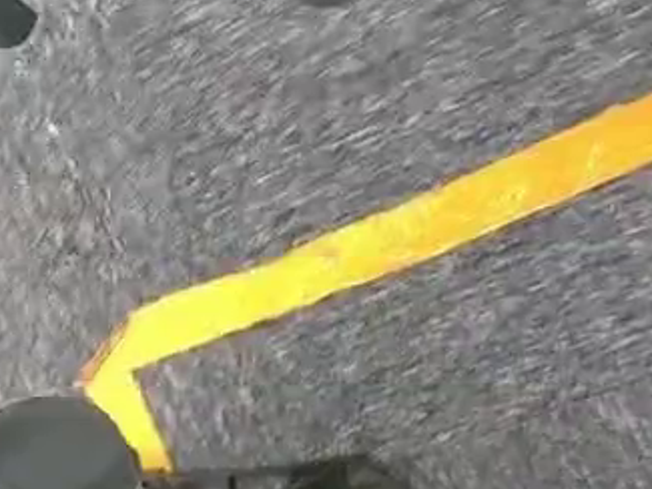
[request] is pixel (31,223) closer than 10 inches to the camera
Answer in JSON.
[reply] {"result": false}
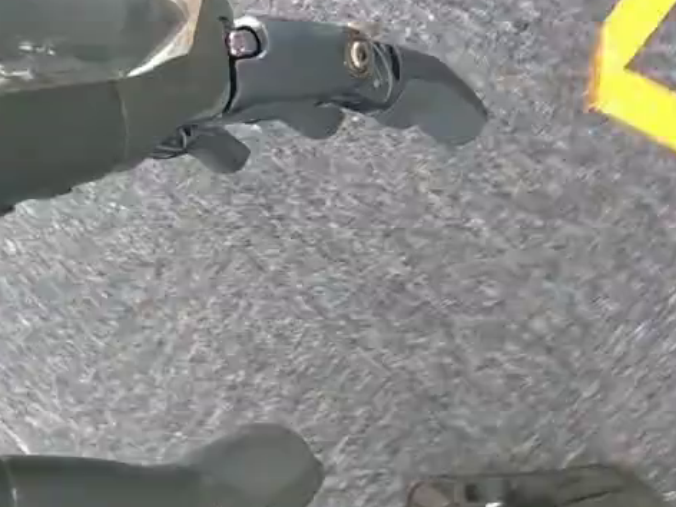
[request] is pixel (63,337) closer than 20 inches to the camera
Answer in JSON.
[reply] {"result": false}
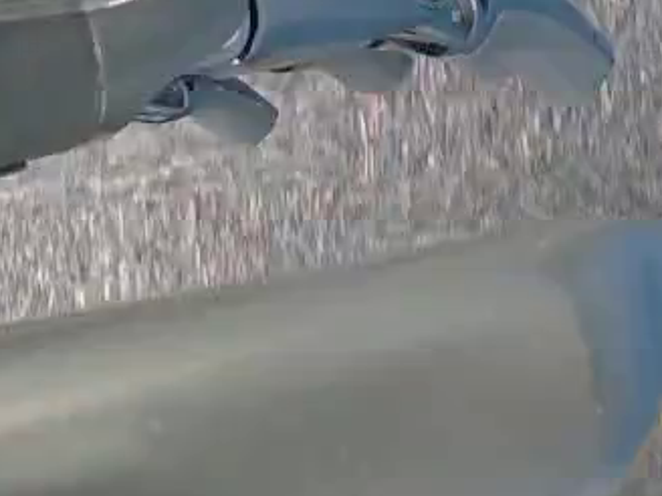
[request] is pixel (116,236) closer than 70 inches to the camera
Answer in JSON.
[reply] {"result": true}
